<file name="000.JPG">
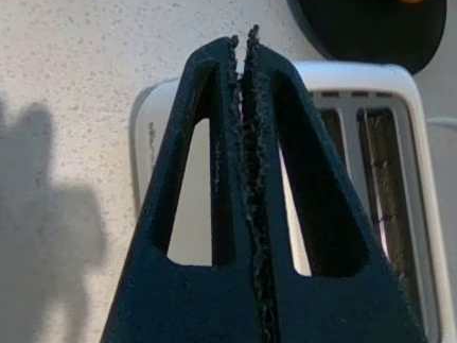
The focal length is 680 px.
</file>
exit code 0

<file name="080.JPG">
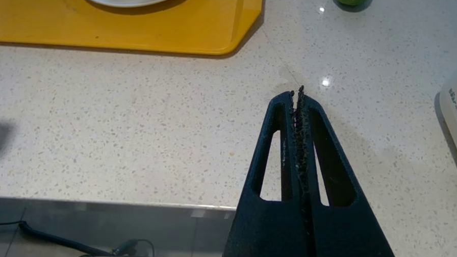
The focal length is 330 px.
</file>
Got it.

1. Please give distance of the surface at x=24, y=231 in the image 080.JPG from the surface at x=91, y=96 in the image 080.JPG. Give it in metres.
around 0.997 m
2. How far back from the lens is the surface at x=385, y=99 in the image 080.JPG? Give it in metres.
around 0.367 m
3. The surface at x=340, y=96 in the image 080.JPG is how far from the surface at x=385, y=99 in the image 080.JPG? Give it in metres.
around 0.052 m
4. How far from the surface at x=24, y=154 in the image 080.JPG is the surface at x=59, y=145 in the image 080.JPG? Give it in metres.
around 0.035 m
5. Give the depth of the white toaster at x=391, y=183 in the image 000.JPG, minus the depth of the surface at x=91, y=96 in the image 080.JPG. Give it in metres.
-0.076 m
